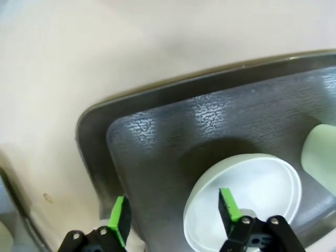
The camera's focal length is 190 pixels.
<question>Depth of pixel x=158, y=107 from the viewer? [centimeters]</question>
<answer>~17.6 centimeters.</answer>
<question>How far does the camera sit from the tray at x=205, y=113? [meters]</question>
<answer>~0.178 meters.</answer>
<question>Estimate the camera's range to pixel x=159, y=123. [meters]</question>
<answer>~0.179 meters.</answer>
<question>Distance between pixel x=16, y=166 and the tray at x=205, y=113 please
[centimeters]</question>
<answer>~24.0 centimeters.</answer>
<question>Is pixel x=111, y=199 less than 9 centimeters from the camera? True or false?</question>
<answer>False.</answer>
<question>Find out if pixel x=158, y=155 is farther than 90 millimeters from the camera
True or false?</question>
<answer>True.</answer>
